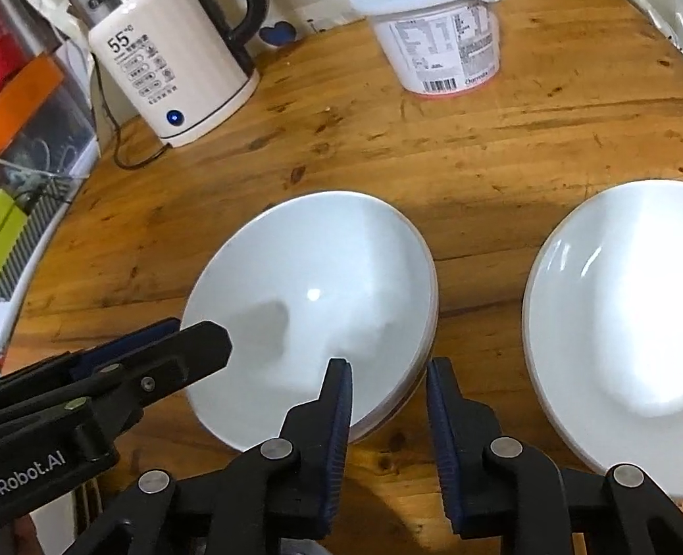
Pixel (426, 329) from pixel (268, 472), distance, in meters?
0.070 meters
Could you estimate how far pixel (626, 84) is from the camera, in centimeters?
21.9 centimeters
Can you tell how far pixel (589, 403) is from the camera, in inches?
4.1 inches
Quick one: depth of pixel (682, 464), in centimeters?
7.7 centimeters
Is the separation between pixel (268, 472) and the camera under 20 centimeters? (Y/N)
Y
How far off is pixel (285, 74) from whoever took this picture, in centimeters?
41.8 centimeters
